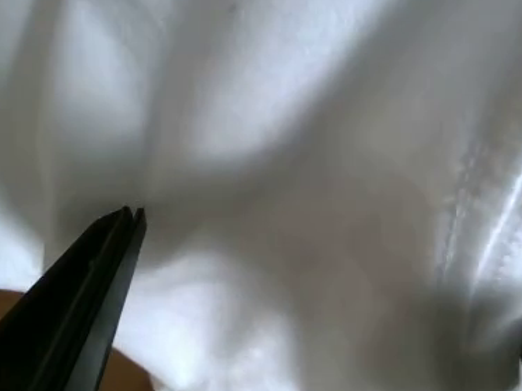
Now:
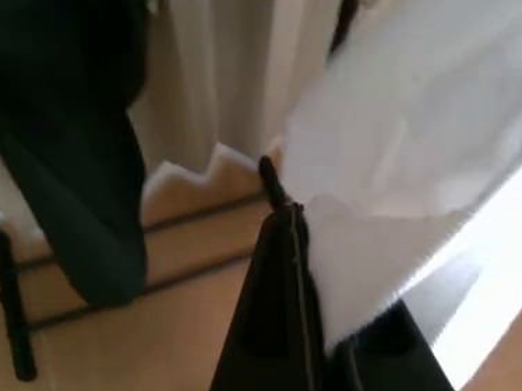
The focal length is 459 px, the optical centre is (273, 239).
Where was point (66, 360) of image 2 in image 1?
out of view
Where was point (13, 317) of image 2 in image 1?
out of view
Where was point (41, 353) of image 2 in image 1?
out of view
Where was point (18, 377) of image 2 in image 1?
out of view
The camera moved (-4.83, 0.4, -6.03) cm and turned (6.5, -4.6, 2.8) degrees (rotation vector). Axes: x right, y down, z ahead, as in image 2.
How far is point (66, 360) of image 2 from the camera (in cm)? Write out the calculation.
In image 1: out of view, so can't triangulate
Depth: about 111.0 cm
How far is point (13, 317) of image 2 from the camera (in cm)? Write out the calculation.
In image 1: out of view, so can't triangulate
Depth: about 110.1 cm
